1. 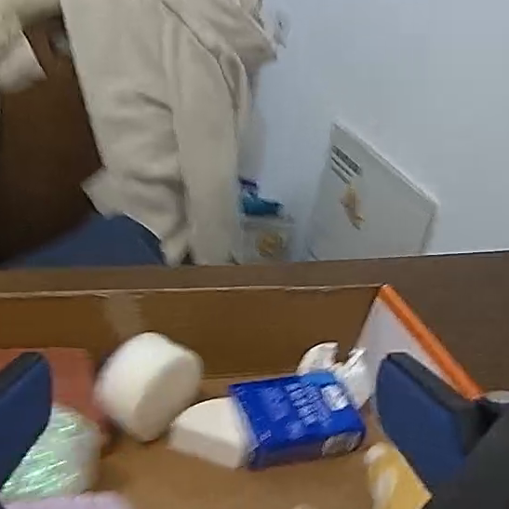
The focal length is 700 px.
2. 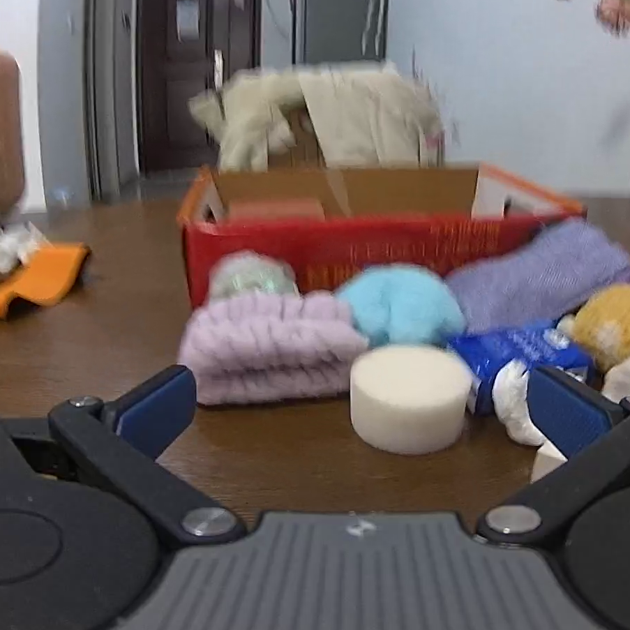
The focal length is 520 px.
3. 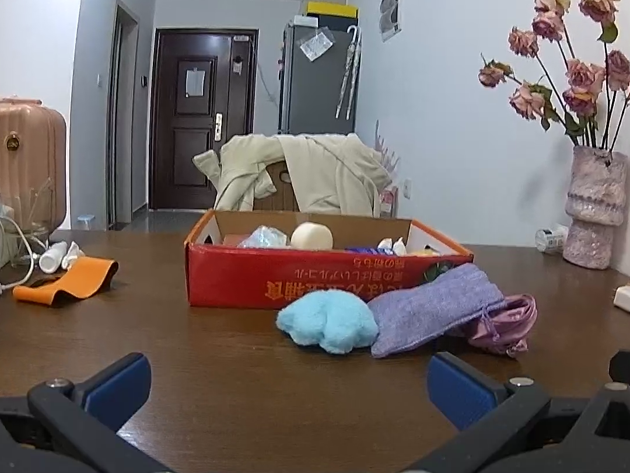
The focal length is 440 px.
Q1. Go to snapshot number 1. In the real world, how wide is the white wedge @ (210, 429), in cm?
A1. 4.4cm

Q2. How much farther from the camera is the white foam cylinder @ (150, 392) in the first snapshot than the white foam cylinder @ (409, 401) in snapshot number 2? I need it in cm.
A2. 14.8cm

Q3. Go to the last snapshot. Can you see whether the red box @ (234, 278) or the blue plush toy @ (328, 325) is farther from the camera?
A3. the red box

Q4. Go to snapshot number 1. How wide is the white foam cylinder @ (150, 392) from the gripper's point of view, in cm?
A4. 6.1cm

